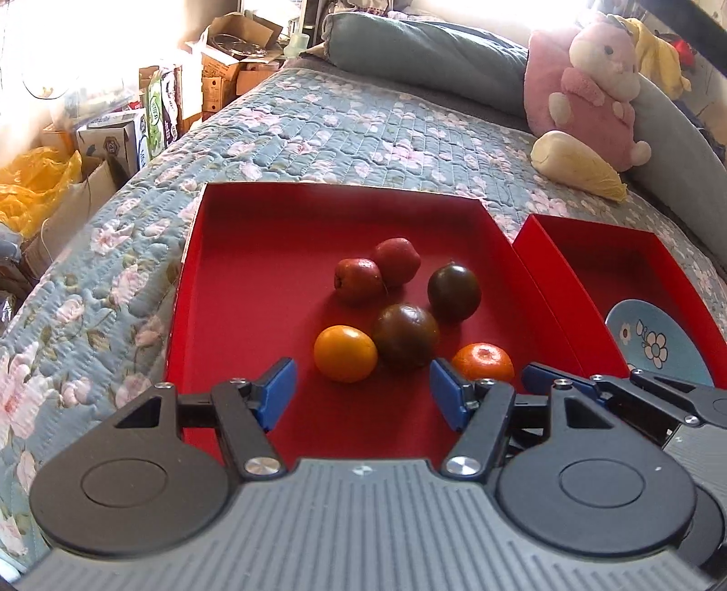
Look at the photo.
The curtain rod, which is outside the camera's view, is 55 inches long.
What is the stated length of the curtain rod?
55 inches
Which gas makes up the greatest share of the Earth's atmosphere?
Nitrogen
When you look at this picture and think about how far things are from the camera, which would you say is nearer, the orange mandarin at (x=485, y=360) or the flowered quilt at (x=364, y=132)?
the orange mandarin
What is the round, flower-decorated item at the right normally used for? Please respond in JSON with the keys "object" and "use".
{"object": "plate", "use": "serving or holding food"}
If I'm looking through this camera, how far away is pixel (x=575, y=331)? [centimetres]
roughly 19.6 centimeters
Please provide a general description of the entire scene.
A black and grey gripper with blue fingertips is positioned over a red tray holding several round, fruit-like items in red, orange and dark brown. The tray rests on a floral bedspread beside a second red container with a plate in it. A pink plush toy and a grey cushion are at the back, and boxes and bags are gathered to the left.
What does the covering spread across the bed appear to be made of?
It appears to be made of quilted fabric.
